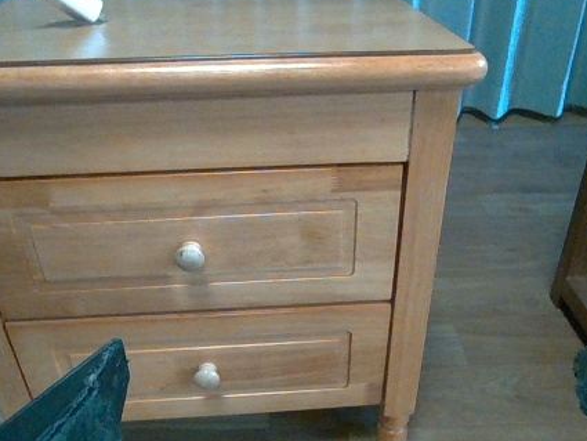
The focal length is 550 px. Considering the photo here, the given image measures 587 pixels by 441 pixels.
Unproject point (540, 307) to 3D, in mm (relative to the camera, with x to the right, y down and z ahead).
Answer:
(419, 148, 921)

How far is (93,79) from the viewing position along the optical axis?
398 mm

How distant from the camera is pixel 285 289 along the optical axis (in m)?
0.519

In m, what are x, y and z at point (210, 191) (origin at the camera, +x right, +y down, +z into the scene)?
(-0.069, -0.024, 0.462)

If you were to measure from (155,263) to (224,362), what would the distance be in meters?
0.138

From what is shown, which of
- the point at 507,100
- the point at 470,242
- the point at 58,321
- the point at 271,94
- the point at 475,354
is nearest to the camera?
the point at 271,94

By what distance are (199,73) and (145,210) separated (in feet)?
0.430

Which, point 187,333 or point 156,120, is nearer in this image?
point 156,120

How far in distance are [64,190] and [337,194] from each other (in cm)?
22.7

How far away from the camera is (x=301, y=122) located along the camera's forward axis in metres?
0.435

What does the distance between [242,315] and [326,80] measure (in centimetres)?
24.2

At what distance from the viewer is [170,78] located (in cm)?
40.2

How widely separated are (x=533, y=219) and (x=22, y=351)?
3.387ft

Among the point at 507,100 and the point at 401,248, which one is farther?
the point at 507,100

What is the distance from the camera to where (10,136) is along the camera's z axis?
0.424 metres

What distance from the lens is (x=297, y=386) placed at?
58.9 centimetres

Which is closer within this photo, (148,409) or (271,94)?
(271,94)

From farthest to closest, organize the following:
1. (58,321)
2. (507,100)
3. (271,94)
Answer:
(507,100), (58,321), (271,94)

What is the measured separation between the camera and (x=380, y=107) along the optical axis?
1.418 feet

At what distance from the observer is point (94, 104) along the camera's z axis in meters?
0.416

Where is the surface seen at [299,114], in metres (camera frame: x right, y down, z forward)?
(0.004, -0.083, 0.431)

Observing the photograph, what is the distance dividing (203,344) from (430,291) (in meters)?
0.230

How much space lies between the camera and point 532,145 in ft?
5.061
